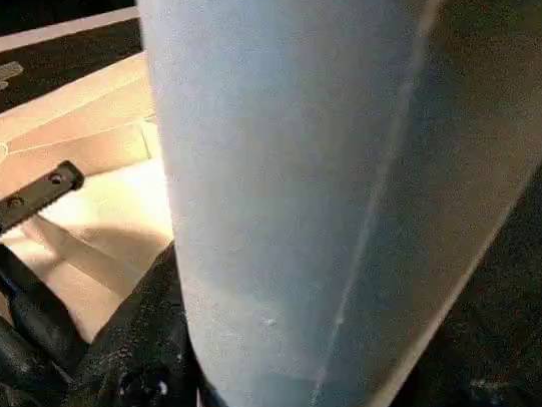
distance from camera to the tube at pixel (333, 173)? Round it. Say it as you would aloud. four centimetres
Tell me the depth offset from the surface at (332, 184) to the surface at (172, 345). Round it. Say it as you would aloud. three centimetres
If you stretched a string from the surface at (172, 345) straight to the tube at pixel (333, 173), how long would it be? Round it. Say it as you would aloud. five centimetres
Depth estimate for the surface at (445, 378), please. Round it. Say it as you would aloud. seven centimetres
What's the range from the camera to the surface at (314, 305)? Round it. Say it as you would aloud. six centimetres
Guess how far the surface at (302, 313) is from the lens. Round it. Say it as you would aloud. six centimetres
